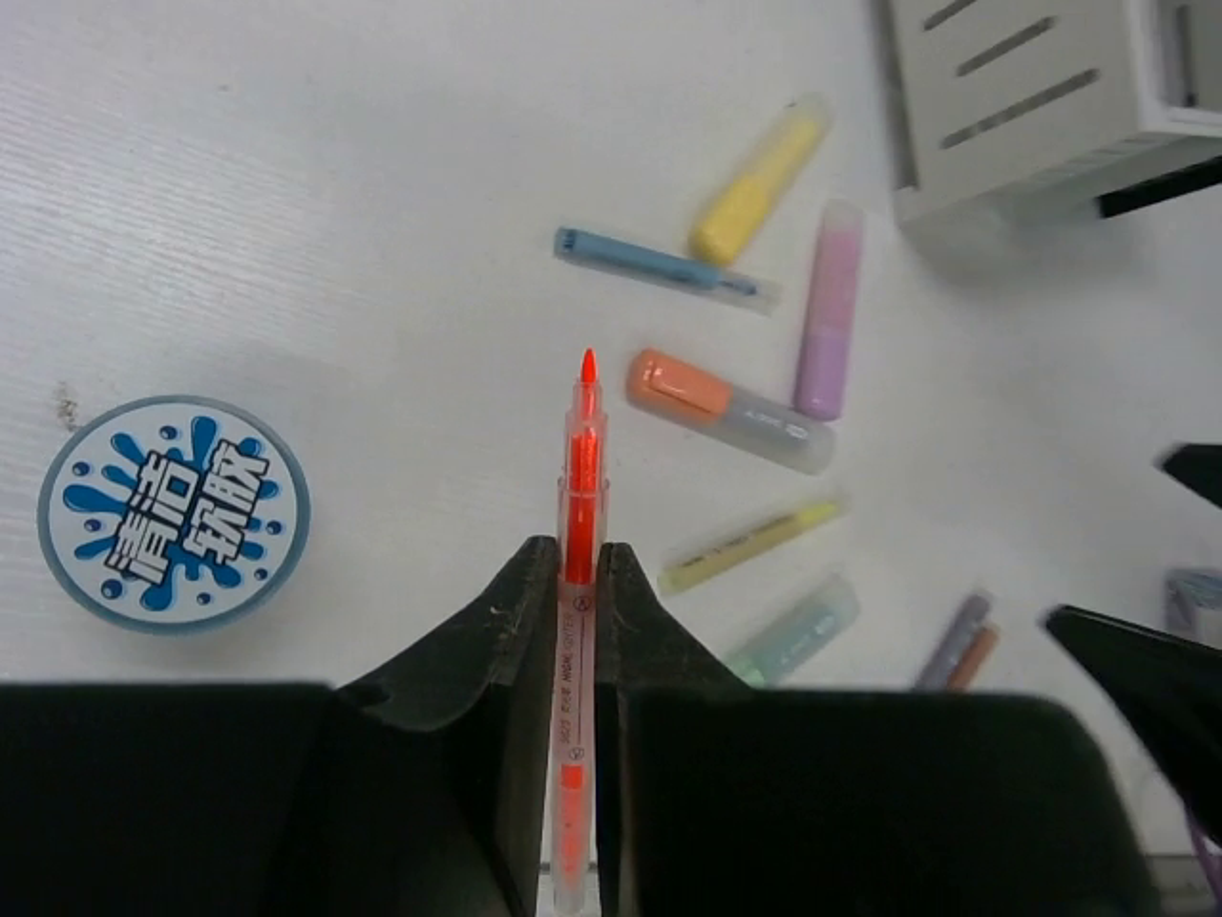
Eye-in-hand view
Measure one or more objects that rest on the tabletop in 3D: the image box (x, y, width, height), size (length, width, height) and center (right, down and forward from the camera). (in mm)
orange marker: [626, 350, 208, 124], [118, 25, 17], [58, -19, 353] mm
yellow highlighter: [689, 94, 142, 173], [130, 25, 17], [77, -141, 370] mm
purple marker: [794, 201, 71, 221], [118, 24, 16], [111, -77, 385] mm

